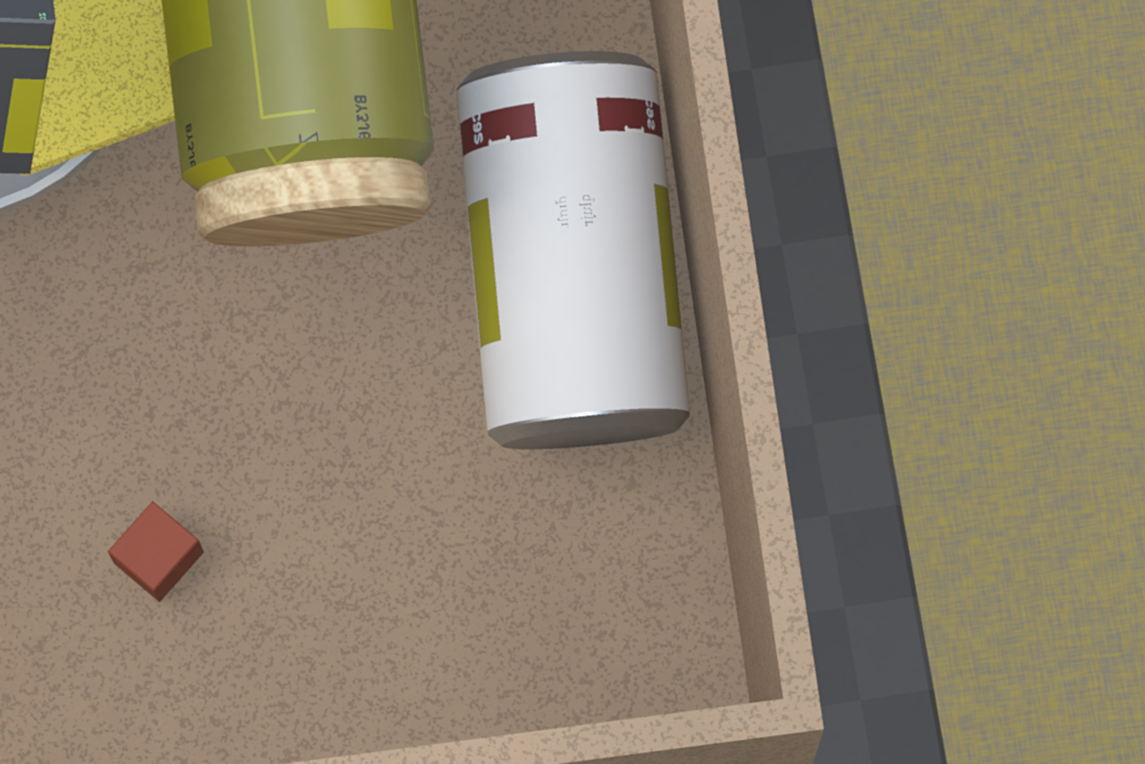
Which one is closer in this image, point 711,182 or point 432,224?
point 711,182

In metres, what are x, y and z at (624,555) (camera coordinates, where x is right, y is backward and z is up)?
(0.017, -1.418, -0.057)

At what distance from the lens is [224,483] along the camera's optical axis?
1.425 meters

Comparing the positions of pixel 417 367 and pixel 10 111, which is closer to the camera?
pixel 10 111

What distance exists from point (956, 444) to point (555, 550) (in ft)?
3.088

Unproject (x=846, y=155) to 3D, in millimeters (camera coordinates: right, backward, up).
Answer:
(152, -2375, 126)

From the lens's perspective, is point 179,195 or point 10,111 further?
point 179,195

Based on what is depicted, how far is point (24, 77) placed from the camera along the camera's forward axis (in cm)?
124.0

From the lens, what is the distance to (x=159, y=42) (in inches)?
53.85

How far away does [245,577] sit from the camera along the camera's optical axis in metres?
1.417

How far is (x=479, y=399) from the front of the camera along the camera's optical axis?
1.432 m

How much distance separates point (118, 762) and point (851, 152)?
1.050 m

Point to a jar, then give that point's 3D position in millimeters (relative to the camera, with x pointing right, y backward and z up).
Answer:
(300,117), at (-83, -1308, 81)

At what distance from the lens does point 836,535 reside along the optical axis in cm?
142.3

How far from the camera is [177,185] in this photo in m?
1.450

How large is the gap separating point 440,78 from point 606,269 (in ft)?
0.410

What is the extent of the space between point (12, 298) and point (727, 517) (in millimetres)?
253

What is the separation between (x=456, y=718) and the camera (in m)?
1.405

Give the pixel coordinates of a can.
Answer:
[572,250]
